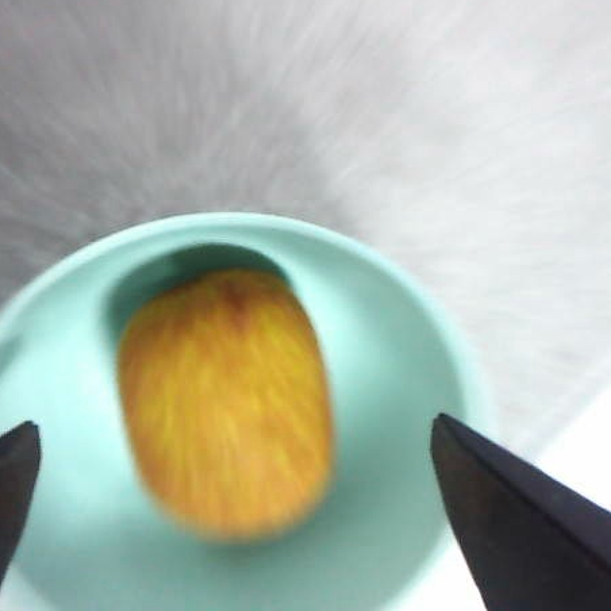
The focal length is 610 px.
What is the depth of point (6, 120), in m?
0.161
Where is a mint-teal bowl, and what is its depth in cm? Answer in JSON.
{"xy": [391, 481], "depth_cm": 19.6}
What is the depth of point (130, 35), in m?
0.156
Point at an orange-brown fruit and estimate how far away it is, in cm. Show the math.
Pixel: (227, 402)
Edges: (200, 278), (254, 537)
Size in pixels = √((254 − 200)² + (537 − 278)²) = 265 px
Real size ≈ 6.7 cm
Depth = focal length × real size ÷ size in pixels = 610 × 6.7 ÷ 265 = 15.4 cm
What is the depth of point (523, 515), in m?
0.088
